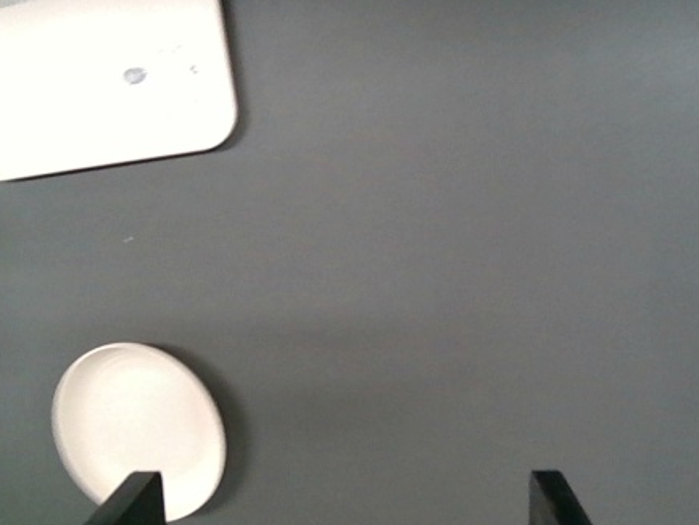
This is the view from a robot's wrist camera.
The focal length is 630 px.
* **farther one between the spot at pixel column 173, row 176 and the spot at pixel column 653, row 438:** the spot at pixel column 173, row 176
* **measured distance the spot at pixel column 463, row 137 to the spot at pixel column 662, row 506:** 374 millimetres
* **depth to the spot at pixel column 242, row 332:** 626 millimetres
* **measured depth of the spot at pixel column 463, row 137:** 533 millimetres
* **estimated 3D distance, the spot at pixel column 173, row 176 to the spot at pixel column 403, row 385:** 302 millimetres
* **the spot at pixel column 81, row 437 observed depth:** 689 millimetres
